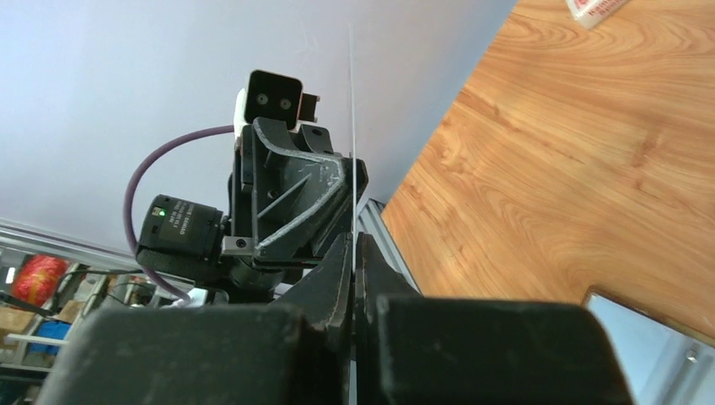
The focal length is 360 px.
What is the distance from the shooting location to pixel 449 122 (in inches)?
23.28

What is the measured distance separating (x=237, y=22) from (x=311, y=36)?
0.357 ft

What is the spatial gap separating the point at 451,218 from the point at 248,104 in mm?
333

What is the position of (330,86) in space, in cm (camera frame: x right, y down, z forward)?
(-3.8, -18.7, 59.5)

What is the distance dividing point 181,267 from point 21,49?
464 millimetres

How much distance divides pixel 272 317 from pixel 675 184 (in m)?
0.370

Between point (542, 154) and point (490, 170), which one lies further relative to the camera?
point (490, 170)

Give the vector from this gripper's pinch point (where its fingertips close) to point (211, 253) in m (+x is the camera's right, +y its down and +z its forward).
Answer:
(-0.104, 0.023, 0.129)

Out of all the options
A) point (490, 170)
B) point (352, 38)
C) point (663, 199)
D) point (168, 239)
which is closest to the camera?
point (168, 239)

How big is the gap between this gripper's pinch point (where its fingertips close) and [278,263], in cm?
8.4

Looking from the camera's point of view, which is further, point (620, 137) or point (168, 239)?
point (620, 137)

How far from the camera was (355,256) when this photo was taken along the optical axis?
11.5 cm

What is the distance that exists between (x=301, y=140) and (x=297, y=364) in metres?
0.222

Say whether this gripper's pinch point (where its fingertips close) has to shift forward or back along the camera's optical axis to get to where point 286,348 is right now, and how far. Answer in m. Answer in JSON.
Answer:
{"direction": "back", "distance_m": 0.118}

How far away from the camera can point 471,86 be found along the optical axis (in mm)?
570

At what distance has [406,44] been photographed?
22.97 inches

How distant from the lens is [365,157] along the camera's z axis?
0.672 metres

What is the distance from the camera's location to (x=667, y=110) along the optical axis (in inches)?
12.30

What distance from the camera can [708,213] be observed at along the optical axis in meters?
0.264

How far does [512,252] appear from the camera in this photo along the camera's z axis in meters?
0.400

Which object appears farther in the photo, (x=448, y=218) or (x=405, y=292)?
(x=448, y=218)

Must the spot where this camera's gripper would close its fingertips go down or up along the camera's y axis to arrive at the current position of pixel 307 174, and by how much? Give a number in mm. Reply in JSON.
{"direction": "up", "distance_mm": 32}

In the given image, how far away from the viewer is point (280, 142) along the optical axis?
23.0cm

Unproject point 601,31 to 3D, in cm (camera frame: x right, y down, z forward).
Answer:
(27.6, -18.8, 39.8)

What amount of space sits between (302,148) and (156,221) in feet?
0.411

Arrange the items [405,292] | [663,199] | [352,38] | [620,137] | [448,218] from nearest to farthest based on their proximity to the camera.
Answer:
1. [405,292]
2. [663,199]
3. [620,137]
4. [448,218]
5. [352,38]

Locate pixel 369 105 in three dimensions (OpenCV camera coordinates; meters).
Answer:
(0.028, -0.163, 0.624)
